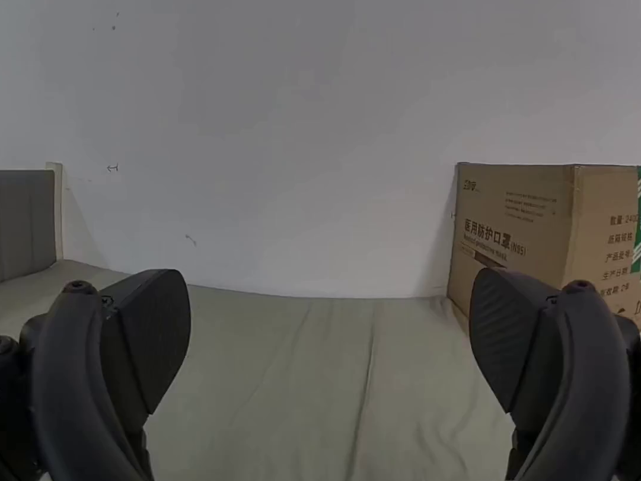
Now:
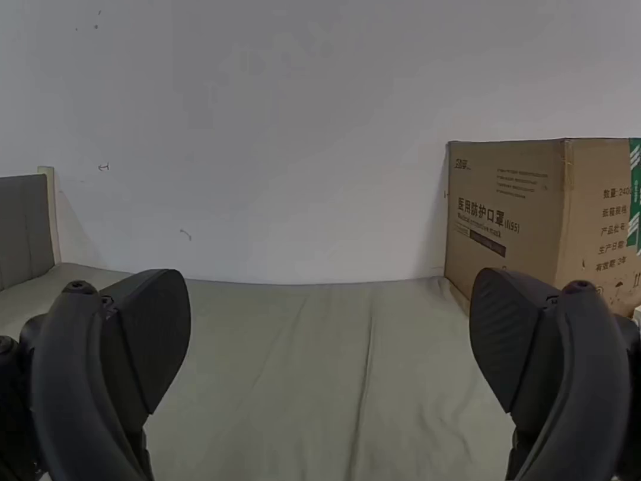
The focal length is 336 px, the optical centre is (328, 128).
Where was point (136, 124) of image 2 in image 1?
[148, 128]
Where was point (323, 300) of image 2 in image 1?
[325, 314]
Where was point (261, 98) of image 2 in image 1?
[274, 110]
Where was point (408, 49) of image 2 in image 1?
[422, 69]
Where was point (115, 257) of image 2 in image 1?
[116, 258]
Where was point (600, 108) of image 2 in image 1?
[609, 135]
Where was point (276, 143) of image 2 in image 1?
[287, 155]
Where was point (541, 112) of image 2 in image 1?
[550, 137]
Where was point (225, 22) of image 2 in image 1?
[242, 32]
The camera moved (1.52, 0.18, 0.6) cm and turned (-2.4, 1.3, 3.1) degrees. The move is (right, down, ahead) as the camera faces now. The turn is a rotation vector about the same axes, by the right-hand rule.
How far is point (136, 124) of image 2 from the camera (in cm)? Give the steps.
In image 1: (148, 128)
Lens distortion: too large to triangulate
Depth by eye ≈ 108.2 cm
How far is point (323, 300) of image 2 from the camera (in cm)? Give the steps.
In image 1: (325, 314)
Lens distortion: too large to triangulate
Depth by eye ≈ 95.2 cm
